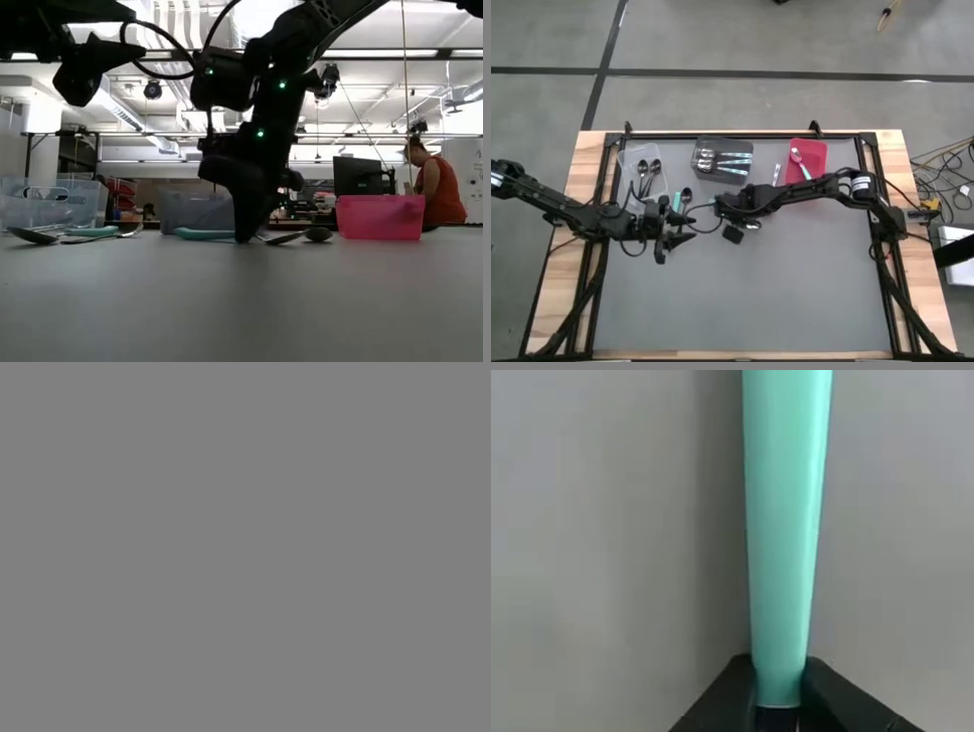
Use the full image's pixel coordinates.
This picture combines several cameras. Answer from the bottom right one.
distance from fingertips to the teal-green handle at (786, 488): 1.8 in
